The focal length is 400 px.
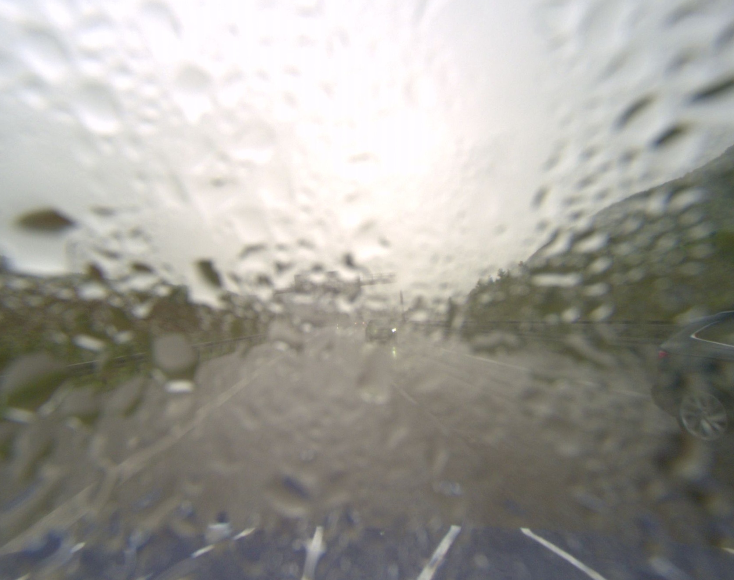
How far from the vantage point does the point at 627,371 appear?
5.79 meters

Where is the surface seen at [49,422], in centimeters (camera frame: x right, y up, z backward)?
(-577, -238, -641)

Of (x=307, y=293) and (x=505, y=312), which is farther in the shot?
(x=505, y=312)

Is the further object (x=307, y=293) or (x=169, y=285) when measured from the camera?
(x=307, y=293)

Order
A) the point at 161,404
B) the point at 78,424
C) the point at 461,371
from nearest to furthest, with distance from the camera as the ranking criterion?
the point at 78,424 < the point at 161,404 < the point at 461,371

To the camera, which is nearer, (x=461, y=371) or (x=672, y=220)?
(x=461, y=371)

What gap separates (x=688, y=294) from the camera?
44375 mm

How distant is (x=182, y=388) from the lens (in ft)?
32.6

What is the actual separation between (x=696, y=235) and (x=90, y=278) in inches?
2786

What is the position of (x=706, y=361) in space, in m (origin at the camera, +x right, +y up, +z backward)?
(3.69, -0.83, -4.84)

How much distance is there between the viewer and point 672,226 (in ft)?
193

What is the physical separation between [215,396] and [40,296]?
17481 mm

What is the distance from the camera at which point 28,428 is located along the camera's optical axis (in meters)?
5.99

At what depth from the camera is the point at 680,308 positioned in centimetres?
4147

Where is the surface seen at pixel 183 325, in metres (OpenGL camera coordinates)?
(-15.20, -2.95, -31.07)

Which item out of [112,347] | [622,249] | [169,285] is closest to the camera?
[112,347]

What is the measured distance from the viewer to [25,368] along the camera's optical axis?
11.4 metres

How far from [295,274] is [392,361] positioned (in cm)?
5405

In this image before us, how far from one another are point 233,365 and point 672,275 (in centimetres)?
5417

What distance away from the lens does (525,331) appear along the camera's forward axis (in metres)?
23.8

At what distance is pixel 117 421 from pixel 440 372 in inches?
349

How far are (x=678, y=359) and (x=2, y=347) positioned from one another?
1717 cm

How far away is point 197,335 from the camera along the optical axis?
1176 inches
